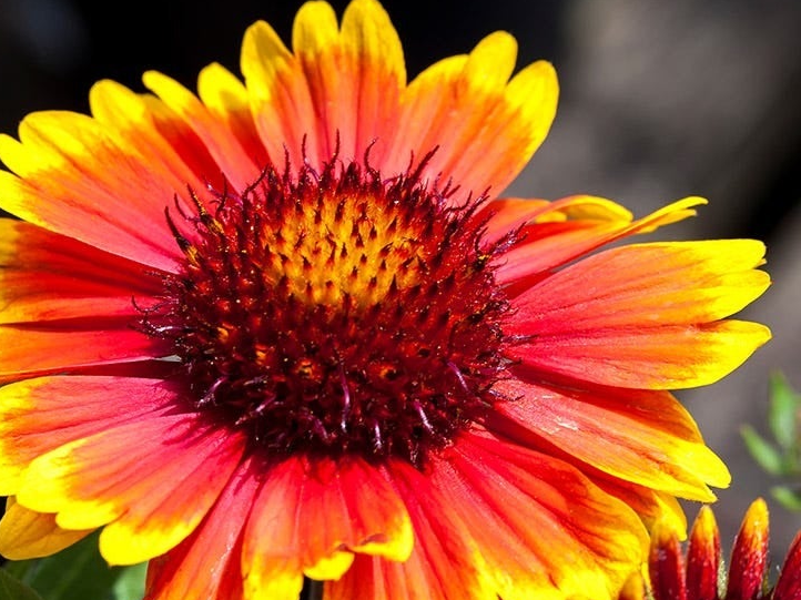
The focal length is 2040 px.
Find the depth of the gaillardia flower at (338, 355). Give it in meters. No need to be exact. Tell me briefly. Looking through the camera, the gaillardia flower at (338, 355) is about 0.19 metres away.
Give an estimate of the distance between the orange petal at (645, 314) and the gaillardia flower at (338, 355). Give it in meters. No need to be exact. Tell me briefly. The distance from the orange petal at (645, 314) to the gaillardia flower at (338, 355) is 0.03 metres.
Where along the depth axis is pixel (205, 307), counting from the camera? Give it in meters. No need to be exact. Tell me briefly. In camera coordinates, pixel (205, 307) has a depth of 0.19 metres.
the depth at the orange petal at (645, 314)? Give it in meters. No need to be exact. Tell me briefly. The distance from the camera to the orange petal at (645, 314) is 0.19 metres.
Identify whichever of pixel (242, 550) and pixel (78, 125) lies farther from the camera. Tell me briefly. Looking at pixel (242, 550) and pixel (78, 125), the one further back is pixel (78, 125).
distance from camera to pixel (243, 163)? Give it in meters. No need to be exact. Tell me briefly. In camera coordinates, pixel (243, 163) has a depth of 0.21 metres.
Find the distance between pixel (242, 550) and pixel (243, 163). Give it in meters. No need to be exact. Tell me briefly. Measured point to point, pixel (242, 550) and pixel (243, 163) are 0.05 metres apart.
